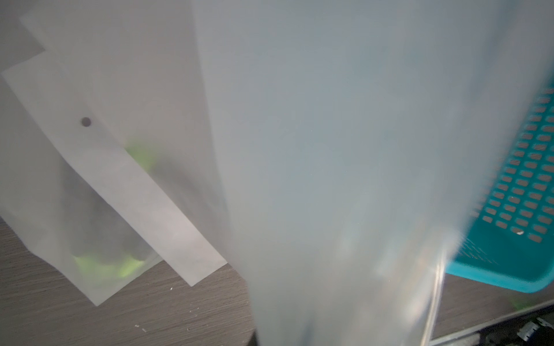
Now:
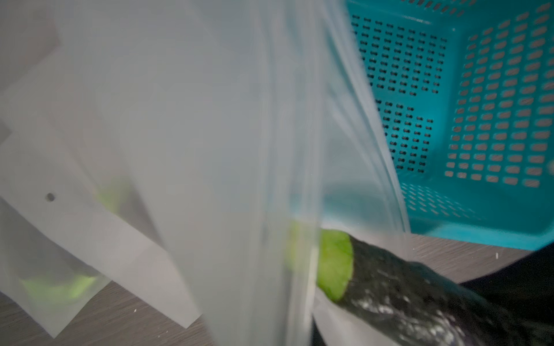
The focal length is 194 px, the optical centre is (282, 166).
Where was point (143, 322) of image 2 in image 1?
[178, 299]
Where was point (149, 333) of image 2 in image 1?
[182, 308]
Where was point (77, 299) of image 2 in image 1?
[123, 276]
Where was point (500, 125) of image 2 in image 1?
[520, 182]
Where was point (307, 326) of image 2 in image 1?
moved
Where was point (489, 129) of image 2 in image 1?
[510, 182]
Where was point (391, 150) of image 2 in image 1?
hidden
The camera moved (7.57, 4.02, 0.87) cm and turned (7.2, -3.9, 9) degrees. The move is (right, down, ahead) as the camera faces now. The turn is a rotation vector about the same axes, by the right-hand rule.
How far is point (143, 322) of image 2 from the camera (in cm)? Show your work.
Same point in image 1: (178, 299)
Lens distortion: small, but non-square pixels can throw off triangulation
Estimated depth ~ 23.3 cm
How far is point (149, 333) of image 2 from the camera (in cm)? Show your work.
Same point in image 1: (182, 308)
Lens distortion: small, but non-square pixels can throw off triangulation
Estimated depth ~ 23.5 cm
